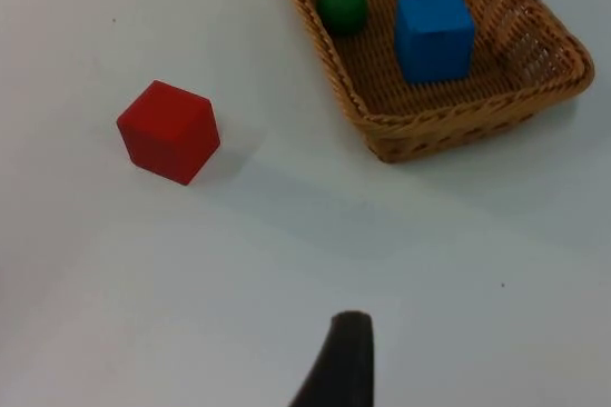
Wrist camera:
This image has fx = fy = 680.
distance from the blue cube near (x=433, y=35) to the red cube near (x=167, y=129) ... 207 mm
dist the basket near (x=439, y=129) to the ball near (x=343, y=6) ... 166 mm
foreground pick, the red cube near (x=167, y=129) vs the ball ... the red cube
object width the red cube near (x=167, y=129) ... 73 mm
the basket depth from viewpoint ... 456 mm
